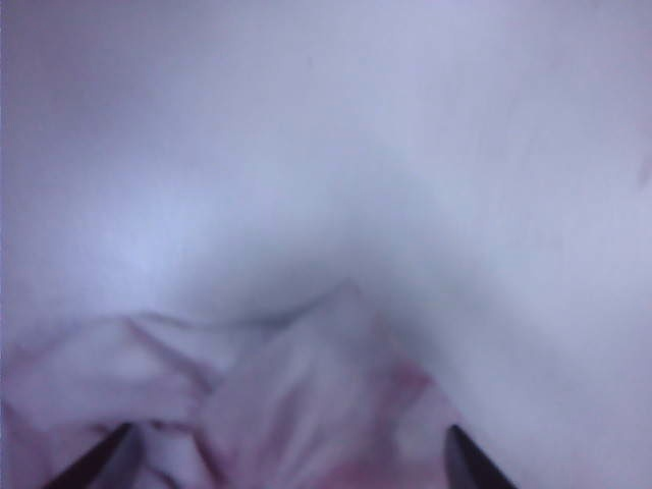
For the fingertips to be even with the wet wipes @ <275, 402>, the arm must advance 1.6 cm.
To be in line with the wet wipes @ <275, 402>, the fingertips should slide 0.5 cm to the left.
